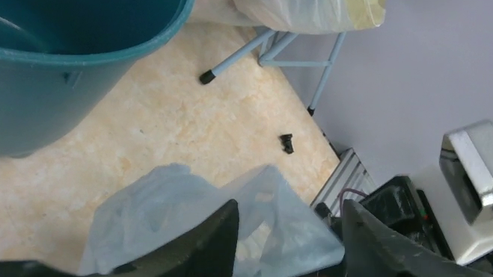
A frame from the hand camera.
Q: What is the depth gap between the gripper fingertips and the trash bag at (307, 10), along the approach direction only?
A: 30.7 centimeters
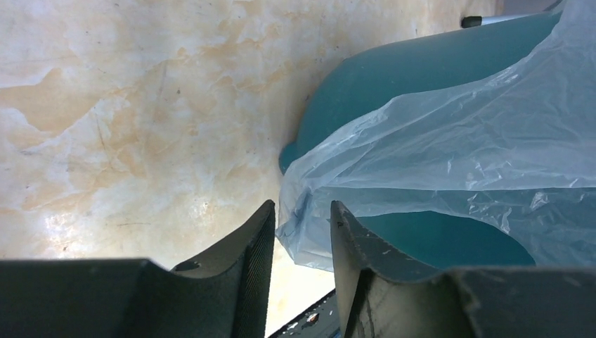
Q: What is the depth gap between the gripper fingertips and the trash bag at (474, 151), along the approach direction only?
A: 2.1 centimeters
